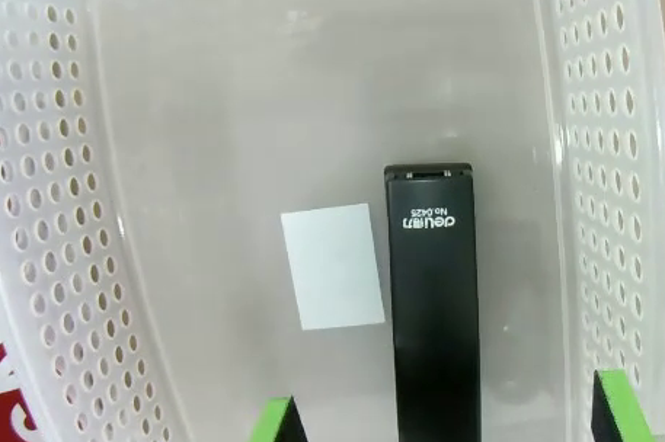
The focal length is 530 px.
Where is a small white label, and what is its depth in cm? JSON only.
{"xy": [328, 240], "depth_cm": 20.7}
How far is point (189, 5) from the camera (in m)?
0.183
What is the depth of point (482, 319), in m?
0.214
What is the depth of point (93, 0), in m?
0.180
